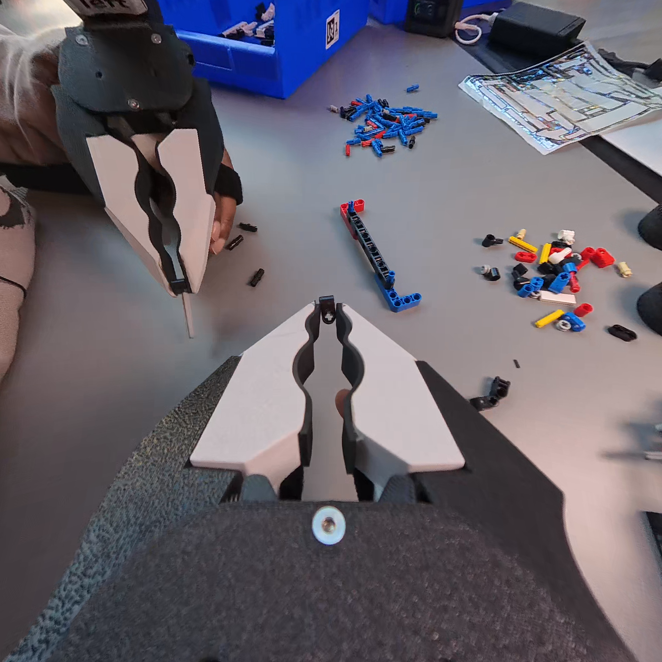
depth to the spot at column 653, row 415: 17.3 centimetres.
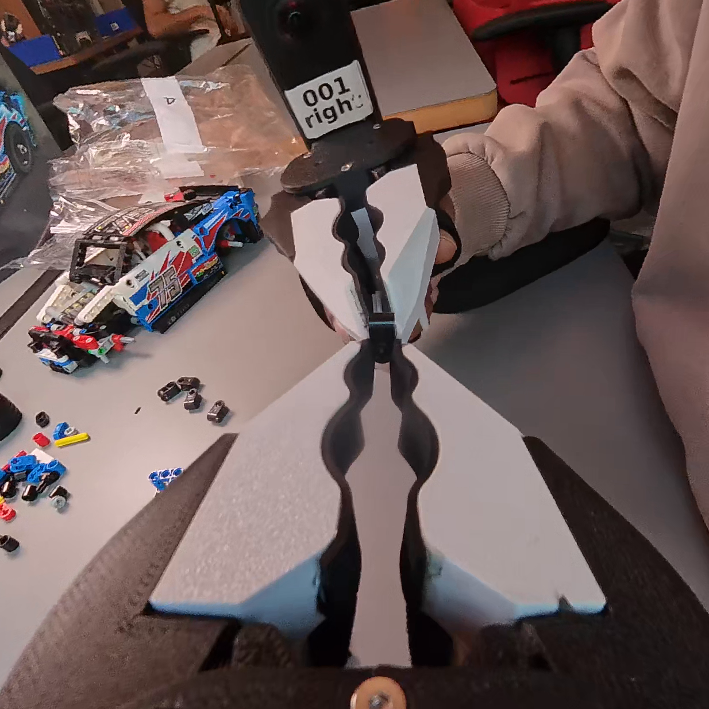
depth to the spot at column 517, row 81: 94.7 centimetres.
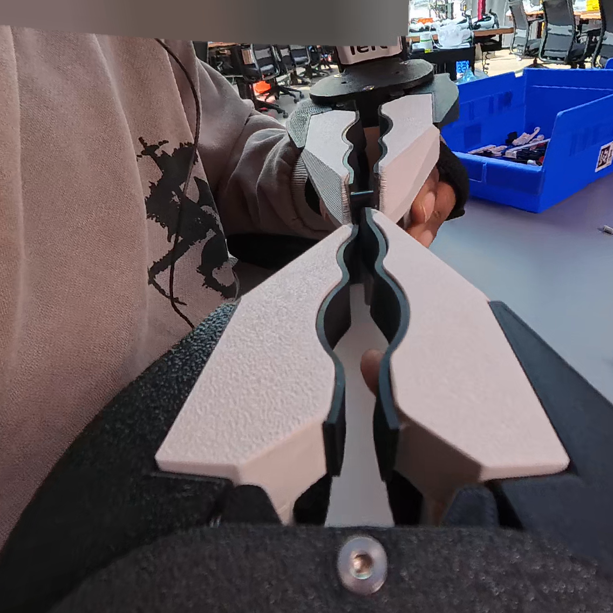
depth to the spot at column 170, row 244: 29.4 centimetres.
